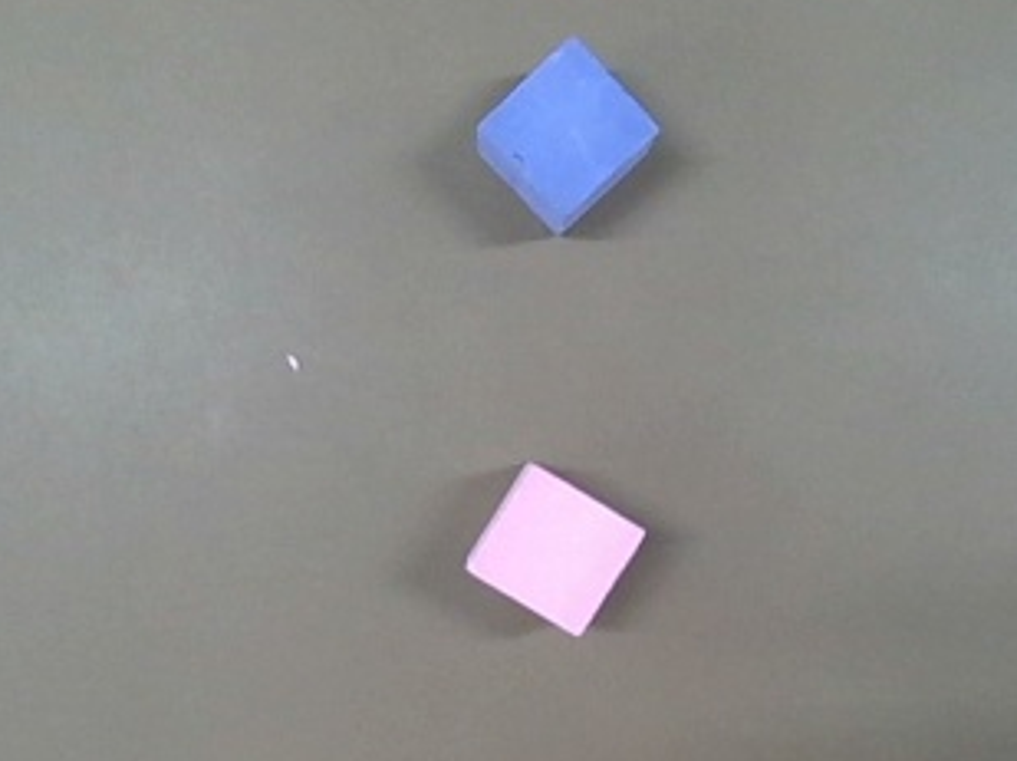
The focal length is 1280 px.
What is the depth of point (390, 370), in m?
0.65
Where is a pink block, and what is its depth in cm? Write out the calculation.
Location: (554, 548)
Endpoints: (497, 514), (613, 585)
Size in the image = sqrt((613 - 497)^2 + (585 - 514)^2) = 136 px
Physical size ≈ 6.3 cm
Depth = focal length * physical size / size in the image = 1280 * 6.3 / 136 = 59.3 cm
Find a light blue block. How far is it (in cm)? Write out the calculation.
Location: (567, 133)
Endpoints: (514, 187), (619, 83)
Size in the image = sqrt((619 - 514)^2 + (187 - 83)^2) = 148 px
Physical size ≈ 6.7 cm
Depth = focal length * physical size / size in the image = 1280 * 6.7 / 148 = 57.9 cm
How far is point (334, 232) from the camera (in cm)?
64.6
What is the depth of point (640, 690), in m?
0.67
